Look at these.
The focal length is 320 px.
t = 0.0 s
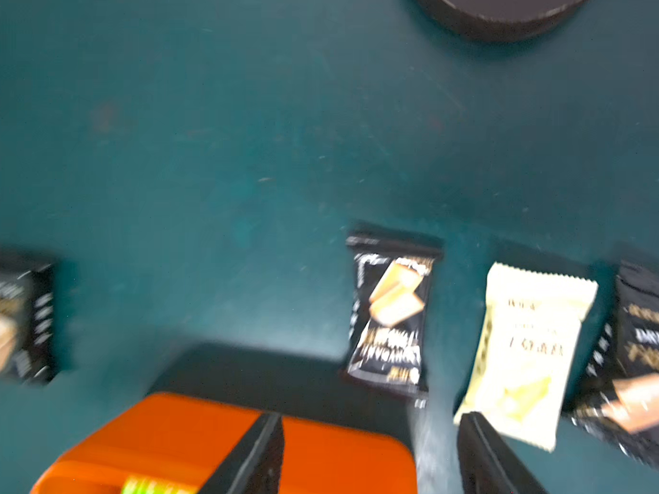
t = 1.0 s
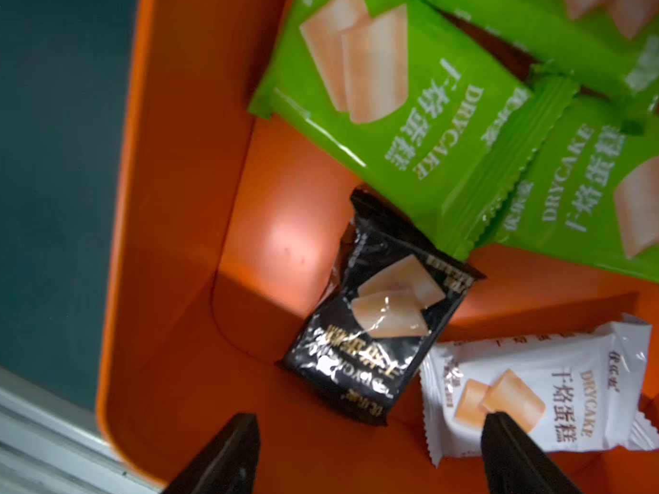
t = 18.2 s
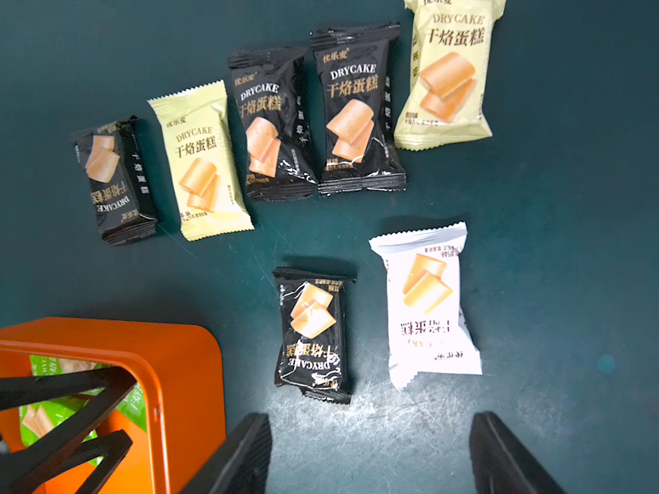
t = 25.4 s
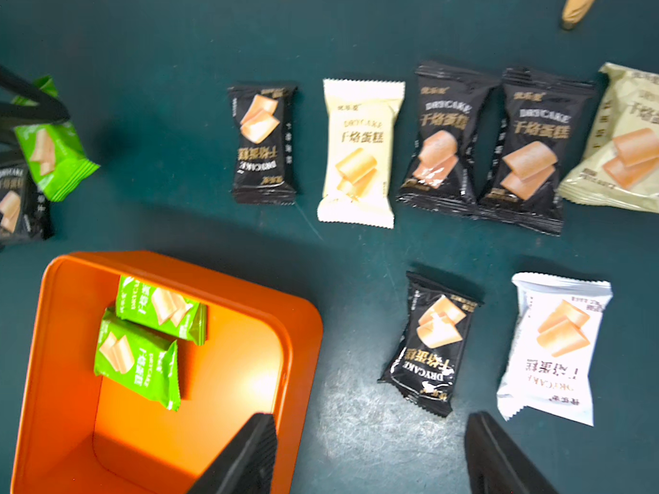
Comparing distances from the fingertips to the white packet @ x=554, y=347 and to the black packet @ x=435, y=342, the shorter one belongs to the black packet.
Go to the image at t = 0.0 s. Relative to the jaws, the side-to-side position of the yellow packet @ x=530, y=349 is 9.5 cm right.
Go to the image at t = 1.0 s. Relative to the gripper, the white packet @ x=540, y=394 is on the right.
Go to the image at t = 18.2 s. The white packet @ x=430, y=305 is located 10.6 cm from the end effector's fingertips.
